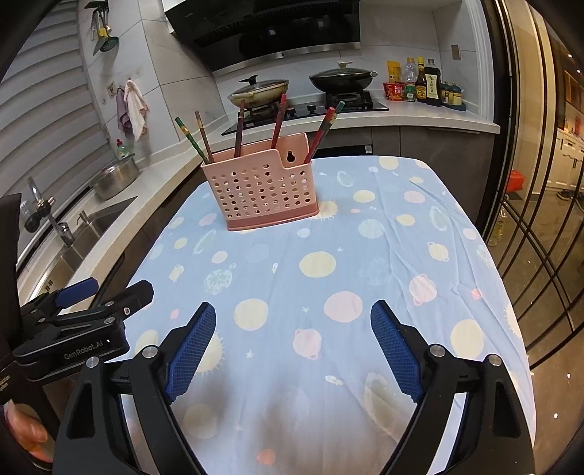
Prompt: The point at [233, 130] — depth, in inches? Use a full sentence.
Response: From the viewpoint of this photo, the point at [233, 130] is 36.0 inches away.

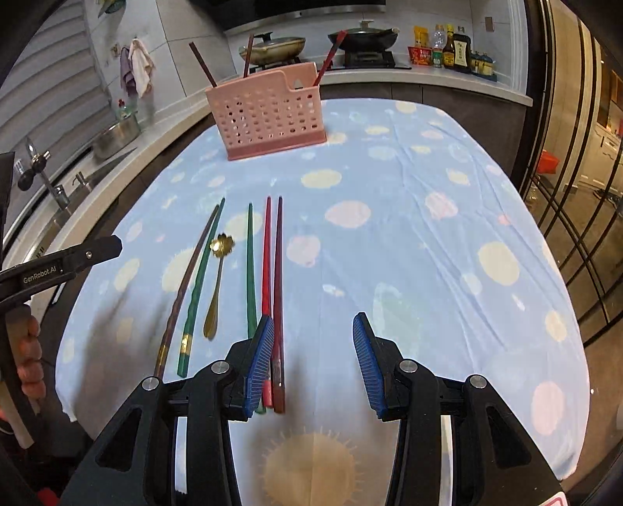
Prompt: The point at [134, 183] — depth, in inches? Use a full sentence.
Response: From the viewpoint of this photo, the point at [134, 183] is 18.4 inches away.

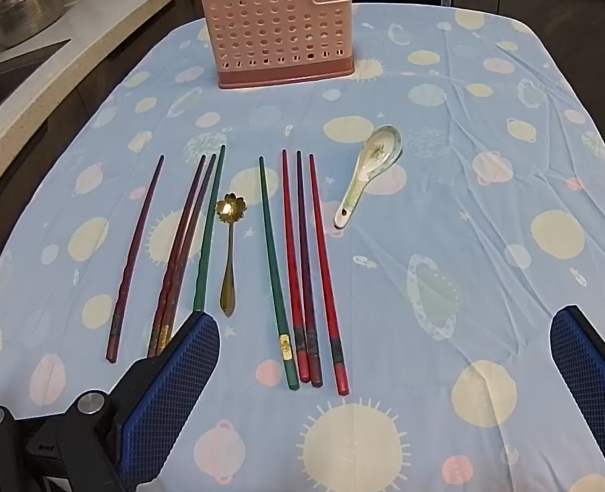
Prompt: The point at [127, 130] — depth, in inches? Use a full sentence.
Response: From the viewpoint of this photo, the point at [127, 130] is 19.3 inches away.

